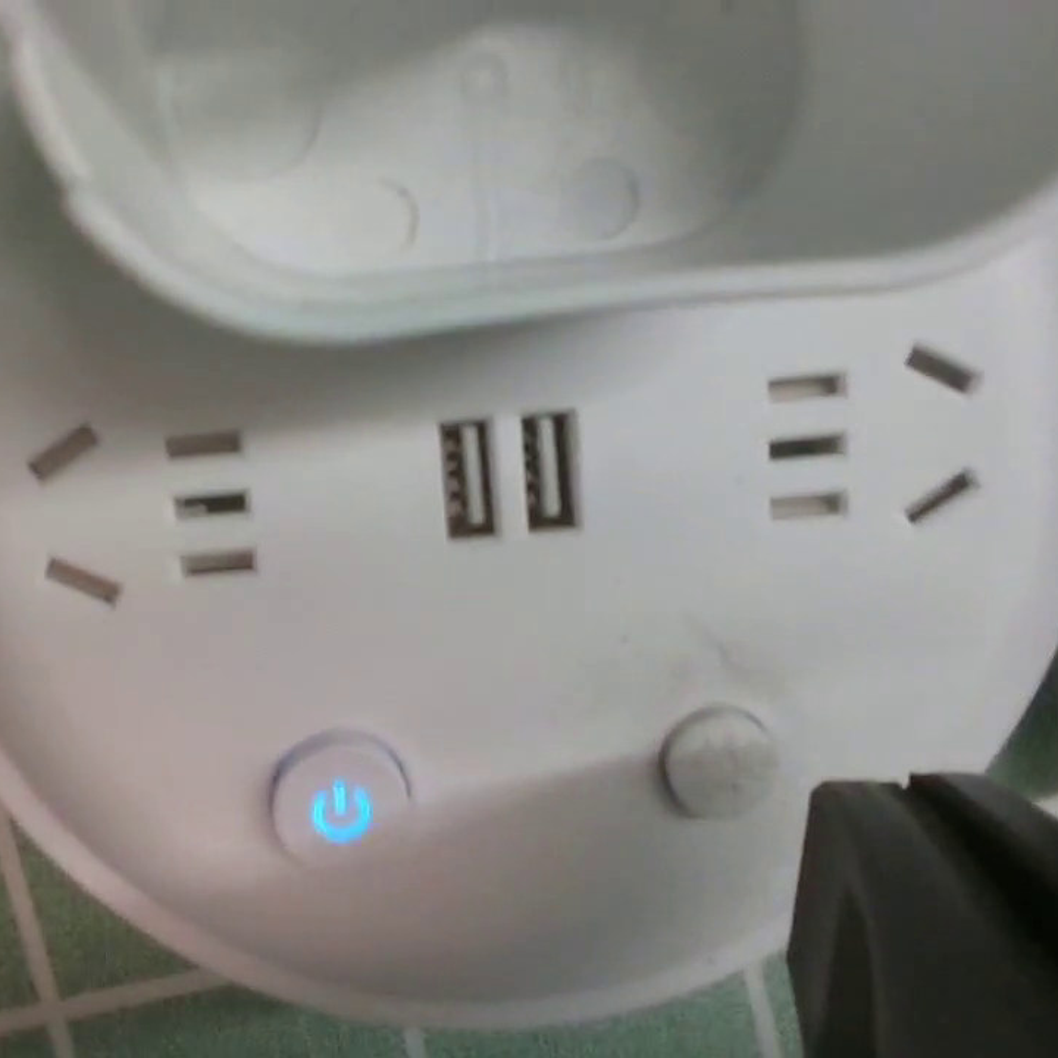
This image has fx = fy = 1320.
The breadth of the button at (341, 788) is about 0.6 inches.
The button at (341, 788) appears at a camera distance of 5.7 inches.
